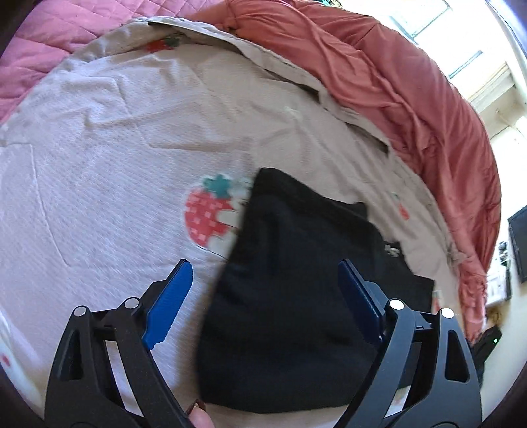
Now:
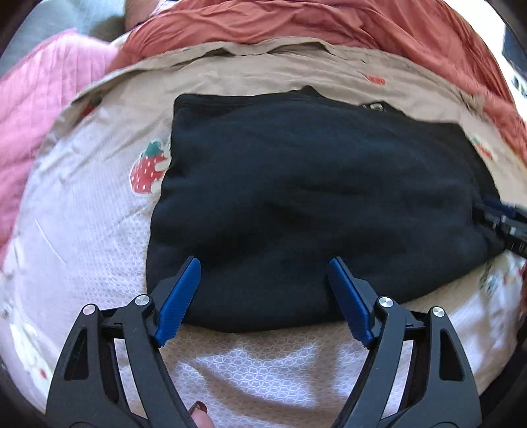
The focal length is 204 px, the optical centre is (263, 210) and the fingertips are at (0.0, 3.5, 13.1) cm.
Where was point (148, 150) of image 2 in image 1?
[214, 182]
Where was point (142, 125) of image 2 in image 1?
[214, 134]
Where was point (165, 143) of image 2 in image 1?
[236, 187]
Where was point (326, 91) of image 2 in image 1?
[370, 211]
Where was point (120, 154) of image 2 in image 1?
[177, 154]
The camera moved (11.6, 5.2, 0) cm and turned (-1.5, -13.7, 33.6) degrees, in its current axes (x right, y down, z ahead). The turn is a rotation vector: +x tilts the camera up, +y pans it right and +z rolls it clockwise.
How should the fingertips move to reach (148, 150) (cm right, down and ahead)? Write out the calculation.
Match in image 1: (214, 182)
Lens distortion: too large to triangulate
Estimated depth ≈ 19.3 cm
Right of the camera ≈ -12.8 cm
Down from the camera ≈ -6.7 cm
Offset = (right, down, depth) - fingertips = (-12.8, -6.7, 19.3) - (0.0, 3.5, 13.1) = (-12.8, -10.2, 6.2) cm
Would closing now pinch that exact spot? no
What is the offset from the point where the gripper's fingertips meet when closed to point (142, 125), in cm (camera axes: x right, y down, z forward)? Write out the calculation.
Match in image 1: (214, 134)
Lens distortion: too large to triangulate
Estimated depth ≈ 21.8 cm
Right of the camera ≈ -15.9 cm
Down from the camera ≈ -11.2 cm
Offset = (right, down, depth) - fingertips = (-15.9, -11.2, 21.8) - (0.0, 3.5, 13.1) = (-15.9, -14.7, 8.7) cm
Would closing now pinch that exact spot? no
